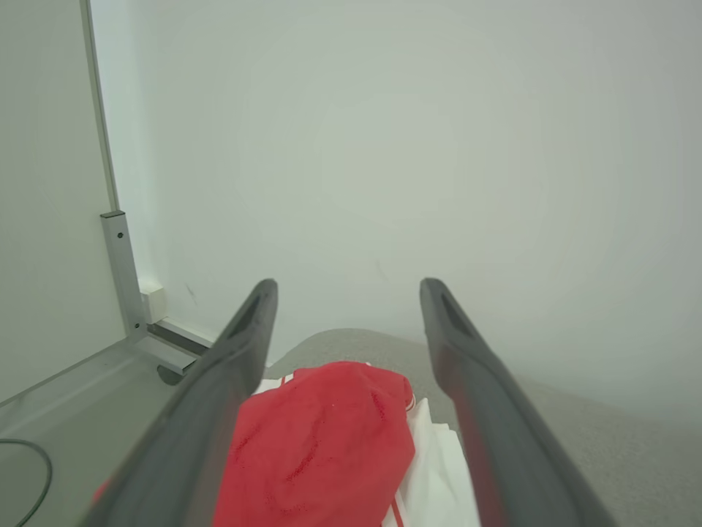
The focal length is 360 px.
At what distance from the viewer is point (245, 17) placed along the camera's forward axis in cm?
59.9

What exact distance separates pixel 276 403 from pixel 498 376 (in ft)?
0.72

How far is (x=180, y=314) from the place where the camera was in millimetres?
866

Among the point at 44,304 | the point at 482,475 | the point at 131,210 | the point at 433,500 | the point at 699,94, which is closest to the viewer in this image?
the point at 482,475

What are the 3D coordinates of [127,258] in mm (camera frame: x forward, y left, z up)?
(762, 494, 11)

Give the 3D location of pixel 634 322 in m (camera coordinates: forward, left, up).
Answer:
(0.462, -0.380, -0.079)

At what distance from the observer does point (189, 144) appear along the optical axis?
72.0 centimetres

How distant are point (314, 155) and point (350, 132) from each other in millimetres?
76

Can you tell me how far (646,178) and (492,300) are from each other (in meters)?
0.24

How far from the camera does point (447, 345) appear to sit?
0.09m

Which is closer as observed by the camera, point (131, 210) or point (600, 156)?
point (600, 156)

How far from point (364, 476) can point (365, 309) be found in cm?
40.3

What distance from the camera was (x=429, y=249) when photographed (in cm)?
55.9

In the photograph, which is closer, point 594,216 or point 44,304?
point 594,216

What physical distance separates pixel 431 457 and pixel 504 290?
32.4cm

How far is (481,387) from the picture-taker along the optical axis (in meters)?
0.07

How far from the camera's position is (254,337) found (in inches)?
3.30

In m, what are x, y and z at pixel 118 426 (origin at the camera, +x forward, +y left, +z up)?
(0.702, 0.491, -0.343)

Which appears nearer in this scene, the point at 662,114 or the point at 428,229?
the point at 662,114

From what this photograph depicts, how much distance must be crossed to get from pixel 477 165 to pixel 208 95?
51.1cm

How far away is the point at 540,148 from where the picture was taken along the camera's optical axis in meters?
0.46

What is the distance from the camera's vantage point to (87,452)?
635mm

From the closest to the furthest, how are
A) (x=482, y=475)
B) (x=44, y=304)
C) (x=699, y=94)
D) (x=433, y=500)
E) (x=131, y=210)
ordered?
(x=482, y=475)
(x=433, y=500)
(x=699, y=94)
(x=44, y=304)
(x=131, y=210)
